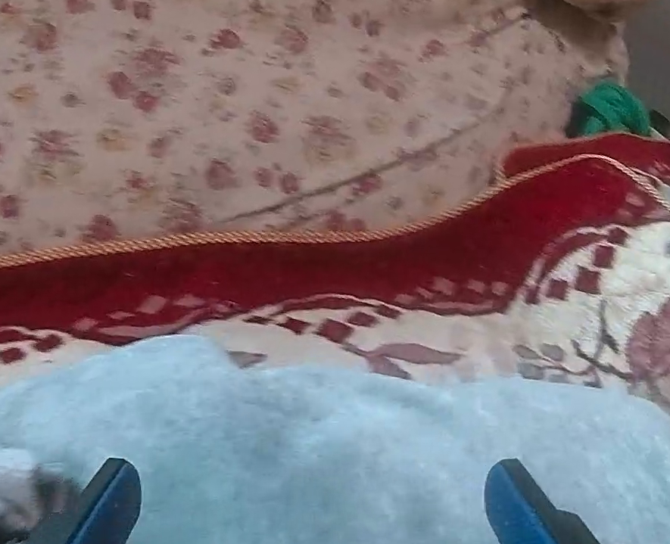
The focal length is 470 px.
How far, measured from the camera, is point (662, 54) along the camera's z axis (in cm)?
74.8

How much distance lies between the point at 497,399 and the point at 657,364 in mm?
229

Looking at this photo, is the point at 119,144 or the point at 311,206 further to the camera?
the point at 311,206

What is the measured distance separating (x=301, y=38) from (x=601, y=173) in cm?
35.8

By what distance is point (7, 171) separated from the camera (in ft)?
1.087

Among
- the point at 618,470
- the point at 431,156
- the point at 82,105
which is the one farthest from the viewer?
the point at 431,156

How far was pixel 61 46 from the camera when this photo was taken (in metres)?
0.342

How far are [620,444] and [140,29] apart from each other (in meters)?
0.489

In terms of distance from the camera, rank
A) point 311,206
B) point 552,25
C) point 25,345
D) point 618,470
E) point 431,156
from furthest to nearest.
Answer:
point 552,25, point 431,156, point 311,206, point 25,345, point 618,470

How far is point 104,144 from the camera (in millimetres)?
366

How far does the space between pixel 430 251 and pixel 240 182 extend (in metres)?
0.205

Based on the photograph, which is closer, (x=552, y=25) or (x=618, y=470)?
(x=618, y=470)

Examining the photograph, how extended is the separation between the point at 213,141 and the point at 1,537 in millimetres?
370

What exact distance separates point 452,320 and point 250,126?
25.3 centimetres

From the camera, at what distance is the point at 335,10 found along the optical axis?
0.462m

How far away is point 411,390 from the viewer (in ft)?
0.718

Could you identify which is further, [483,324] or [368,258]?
[368,258]

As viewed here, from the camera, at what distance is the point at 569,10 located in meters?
0.568

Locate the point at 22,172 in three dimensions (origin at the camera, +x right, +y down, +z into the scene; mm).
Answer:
(-271, -98, 337)

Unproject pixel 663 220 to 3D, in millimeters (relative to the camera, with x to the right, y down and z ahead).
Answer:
(341, -65, 396)

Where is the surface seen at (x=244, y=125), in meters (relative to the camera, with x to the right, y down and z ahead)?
(-0.083, -0.139, 0.418)

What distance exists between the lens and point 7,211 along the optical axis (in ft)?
1.096

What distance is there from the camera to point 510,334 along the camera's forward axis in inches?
15.11
